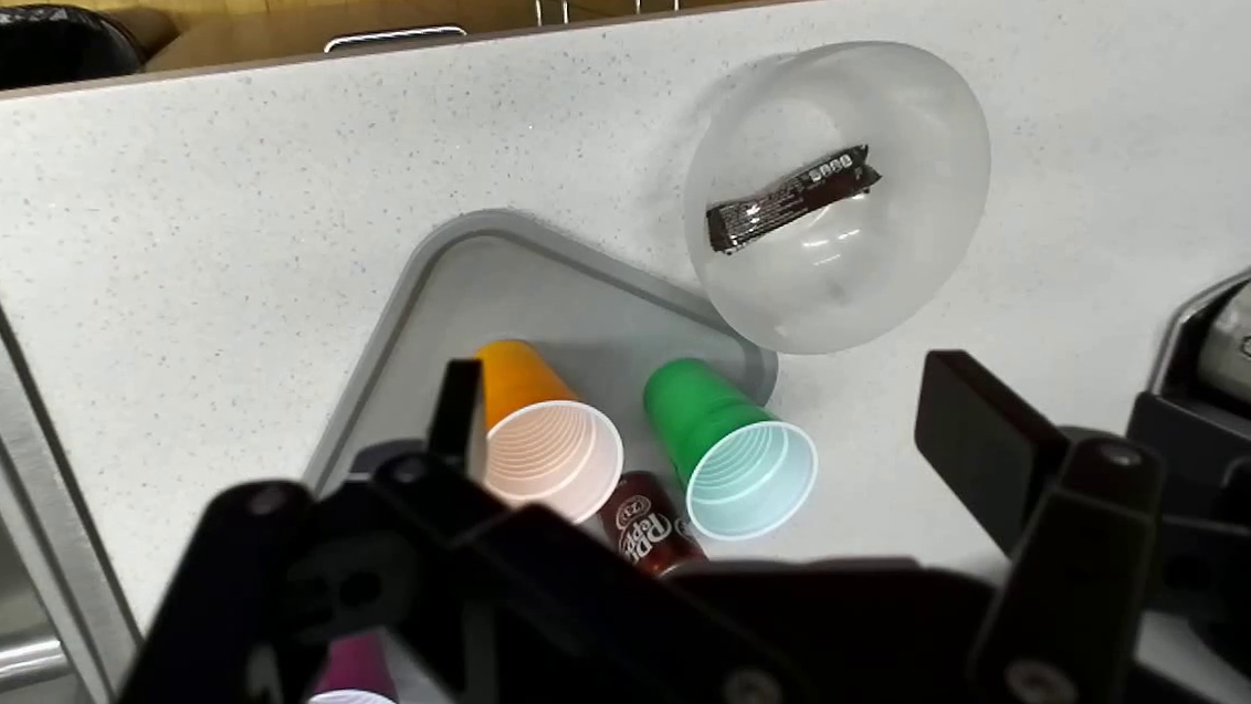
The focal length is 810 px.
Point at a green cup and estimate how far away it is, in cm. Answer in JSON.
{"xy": [737, 479], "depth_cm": 56.7}
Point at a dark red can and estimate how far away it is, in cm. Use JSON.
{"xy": [649, 536], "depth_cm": 57.2}
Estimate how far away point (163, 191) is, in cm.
46.6
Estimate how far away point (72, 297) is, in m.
0.477
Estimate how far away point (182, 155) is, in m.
0.461
